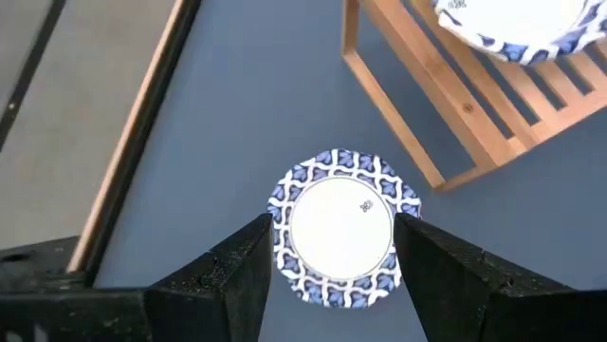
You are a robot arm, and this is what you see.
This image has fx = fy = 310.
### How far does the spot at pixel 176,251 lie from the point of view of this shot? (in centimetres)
About 43.6 cm

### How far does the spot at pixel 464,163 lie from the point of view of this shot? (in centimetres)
About 42.7 cm

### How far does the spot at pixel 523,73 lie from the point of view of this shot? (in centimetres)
About 26.9 cm

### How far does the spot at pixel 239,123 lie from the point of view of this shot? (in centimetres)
About 47.0 cm

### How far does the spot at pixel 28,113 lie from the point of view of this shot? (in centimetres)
About 150.5 cm

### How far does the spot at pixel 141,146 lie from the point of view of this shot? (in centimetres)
About 47.2 cm

